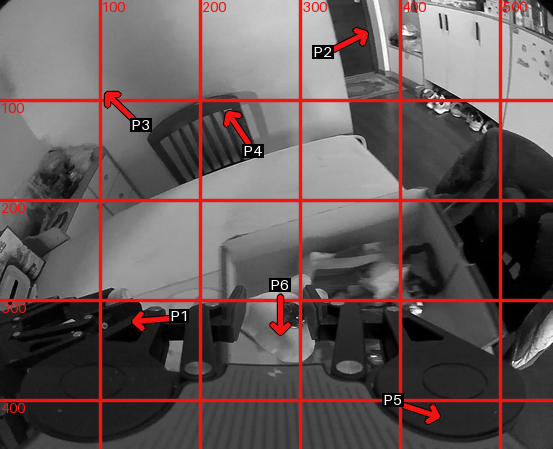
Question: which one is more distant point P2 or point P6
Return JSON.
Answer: {"answer": "point P2"}

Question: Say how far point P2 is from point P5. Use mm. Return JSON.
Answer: {"answer_mm": 3213}

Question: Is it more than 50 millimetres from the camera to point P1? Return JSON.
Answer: {"answer": true}

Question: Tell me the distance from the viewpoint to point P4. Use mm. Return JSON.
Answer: {"answer_mm": 1077}

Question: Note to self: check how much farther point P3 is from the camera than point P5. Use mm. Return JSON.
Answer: {"answer_mm": 878}

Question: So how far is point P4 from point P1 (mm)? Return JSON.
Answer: {"answer_mm": 1158}

